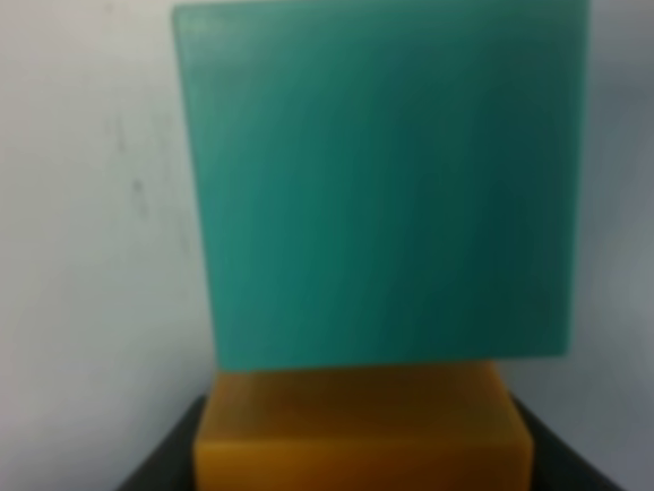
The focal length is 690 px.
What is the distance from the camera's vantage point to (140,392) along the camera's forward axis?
139 mm

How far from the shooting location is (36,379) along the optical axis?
0.14 meters

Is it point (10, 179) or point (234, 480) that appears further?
point (10, 179)

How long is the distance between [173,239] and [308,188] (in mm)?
60

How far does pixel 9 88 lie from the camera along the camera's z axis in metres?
0.12

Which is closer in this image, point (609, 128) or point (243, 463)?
point (243, 463)

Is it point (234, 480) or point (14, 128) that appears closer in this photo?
point (234, 480)

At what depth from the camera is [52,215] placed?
0.13 m

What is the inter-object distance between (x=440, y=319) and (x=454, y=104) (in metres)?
0.03

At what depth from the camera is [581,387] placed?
142 millimetres

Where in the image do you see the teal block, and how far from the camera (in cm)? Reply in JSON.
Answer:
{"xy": [381, 186], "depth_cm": 7.8}

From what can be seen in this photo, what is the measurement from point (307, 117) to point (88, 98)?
0.06 meters

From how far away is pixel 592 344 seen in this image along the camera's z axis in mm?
140

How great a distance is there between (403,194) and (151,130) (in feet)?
0.21

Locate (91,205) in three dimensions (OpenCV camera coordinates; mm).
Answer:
(-44, -7, 129)

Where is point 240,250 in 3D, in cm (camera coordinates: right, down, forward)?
(-1.0, 0.1, 8.0)

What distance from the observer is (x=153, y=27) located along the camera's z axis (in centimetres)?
12.1

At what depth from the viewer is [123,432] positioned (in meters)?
0.10
